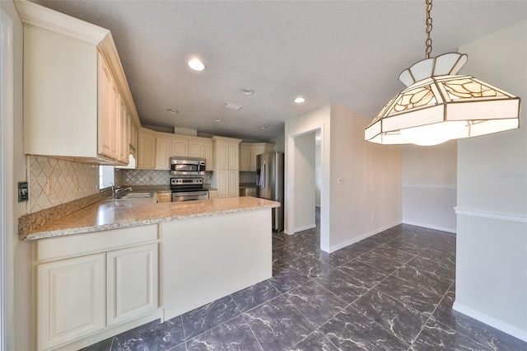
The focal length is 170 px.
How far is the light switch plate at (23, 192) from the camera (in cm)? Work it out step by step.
Edge pixels: (22, 181), (23, 201)
Real size ≈ 12.1 cm
Size in pixels = √((23 − 22)² + (201 − 181)²) = 20 px
Depth = focal length × real size ÷ size in pixels = 170 × 12.1 ÷ 20 = 102.8 cm
